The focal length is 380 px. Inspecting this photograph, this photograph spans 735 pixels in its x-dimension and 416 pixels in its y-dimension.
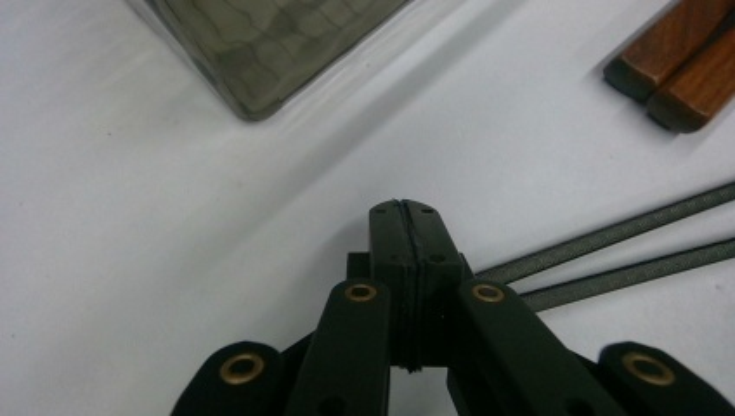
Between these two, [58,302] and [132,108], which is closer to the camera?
[58,302]

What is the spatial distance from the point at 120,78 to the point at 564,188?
17.0 cm

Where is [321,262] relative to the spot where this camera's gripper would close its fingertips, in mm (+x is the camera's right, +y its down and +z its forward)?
(-24, 9, 3)

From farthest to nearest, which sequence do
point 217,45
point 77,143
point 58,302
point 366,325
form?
point 77,143 → point 58,302 → point 217,45 → point 366,325

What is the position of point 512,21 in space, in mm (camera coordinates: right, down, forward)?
(53, -69, 138)

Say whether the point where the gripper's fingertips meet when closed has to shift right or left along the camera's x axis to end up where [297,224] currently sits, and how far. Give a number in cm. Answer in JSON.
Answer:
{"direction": "left", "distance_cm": 3.2}

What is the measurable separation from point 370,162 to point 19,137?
0.138m

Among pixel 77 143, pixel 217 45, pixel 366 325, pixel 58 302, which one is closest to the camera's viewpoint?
pixel 366 325

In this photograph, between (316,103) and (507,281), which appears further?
(316,103)

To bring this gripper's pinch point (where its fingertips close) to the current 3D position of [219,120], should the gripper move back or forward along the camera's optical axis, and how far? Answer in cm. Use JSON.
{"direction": "forward", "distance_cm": 2.4}

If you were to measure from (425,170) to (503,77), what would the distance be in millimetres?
45

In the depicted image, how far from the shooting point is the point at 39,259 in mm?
127

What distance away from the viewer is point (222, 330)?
4.44 inches

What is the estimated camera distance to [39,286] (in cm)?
12.4

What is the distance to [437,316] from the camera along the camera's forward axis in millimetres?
77

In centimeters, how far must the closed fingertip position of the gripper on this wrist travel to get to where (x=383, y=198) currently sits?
1.4

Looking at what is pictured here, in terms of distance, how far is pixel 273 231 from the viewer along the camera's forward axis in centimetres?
12.2

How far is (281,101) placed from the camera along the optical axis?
0.133m

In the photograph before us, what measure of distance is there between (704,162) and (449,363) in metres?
0.104

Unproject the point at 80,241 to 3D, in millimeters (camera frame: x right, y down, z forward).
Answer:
(-98, 11, 128)

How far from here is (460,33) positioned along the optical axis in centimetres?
13.8

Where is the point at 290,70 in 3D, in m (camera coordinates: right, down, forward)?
(-0.026, -0.046, 0.125)

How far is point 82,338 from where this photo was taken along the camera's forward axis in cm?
11.7

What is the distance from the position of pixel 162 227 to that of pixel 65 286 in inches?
1.42

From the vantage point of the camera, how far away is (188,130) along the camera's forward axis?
138mm

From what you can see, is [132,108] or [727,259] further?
[132,108]

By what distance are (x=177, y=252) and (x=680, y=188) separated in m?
0.157
